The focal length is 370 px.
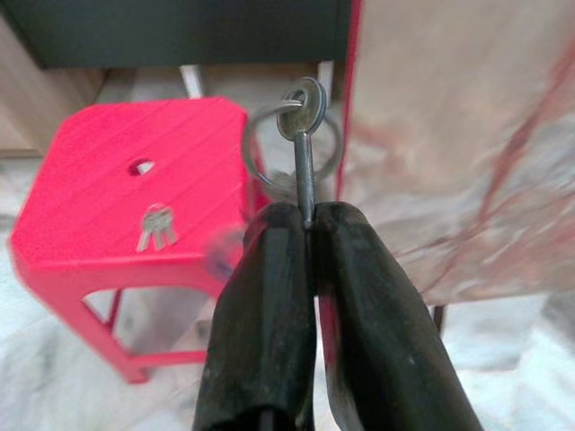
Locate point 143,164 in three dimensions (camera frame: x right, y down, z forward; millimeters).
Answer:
(-180, -61, 466)

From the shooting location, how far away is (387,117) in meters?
0.245

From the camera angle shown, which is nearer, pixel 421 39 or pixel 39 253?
pixel 421 39

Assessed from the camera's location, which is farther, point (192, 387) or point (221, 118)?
point (192, 387)

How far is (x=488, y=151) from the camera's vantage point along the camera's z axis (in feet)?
0.913

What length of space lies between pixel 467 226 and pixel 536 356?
610 mm

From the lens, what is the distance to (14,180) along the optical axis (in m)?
1.069

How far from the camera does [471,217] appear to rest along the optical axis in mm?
347

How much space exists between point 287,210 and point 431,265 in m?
0.378

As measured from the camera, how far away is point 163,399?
2.356 ft

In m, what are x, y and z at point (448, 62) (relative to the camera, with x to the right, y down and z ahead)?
(0.101, -0.091, 0.217)

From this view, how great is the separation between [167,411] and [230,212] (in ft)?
1.690

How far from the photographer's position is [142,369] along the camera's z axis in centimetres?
71.8

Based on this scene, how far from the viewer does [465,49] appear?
21.2 cm

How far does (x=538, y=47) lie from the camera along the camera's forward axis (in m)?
0.214

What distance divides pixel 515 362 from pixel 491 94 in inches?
29.04

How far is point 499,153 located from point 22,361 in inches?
37.03

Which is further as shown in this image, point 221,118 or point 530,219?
point 221,118

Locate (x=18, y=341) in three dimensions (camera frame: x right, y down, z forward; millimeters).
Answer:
(-577, 283, 789)

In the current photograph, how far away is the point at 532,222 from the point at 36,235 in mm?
534

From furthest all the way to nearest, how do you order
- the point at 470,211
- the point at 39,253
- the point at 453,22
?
the point at 39,253
the point at 470,211
the point at 453,22

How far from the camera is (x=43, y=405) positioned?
71.4cm

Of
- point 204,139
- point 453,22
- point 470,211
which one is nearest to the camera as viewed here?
point 453,22
